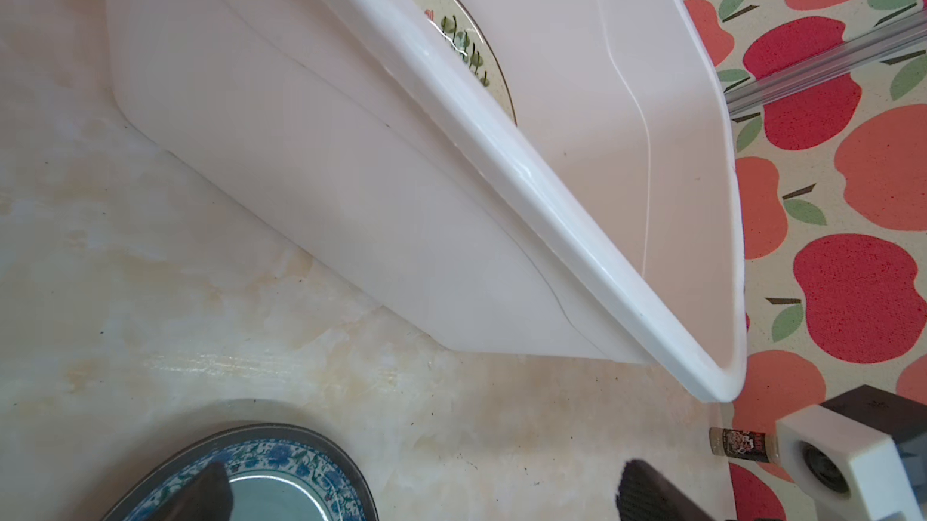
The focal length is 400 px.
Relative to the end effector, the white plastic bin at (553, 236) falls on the right.
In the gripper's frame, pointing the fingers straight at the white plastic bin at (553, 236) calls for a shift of 37 millimeters to the right and 37 millimeters up.
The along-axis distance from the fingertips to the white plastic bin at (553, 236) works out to 47 millimeters.
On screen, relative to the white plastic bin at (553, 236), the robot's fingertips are lower.
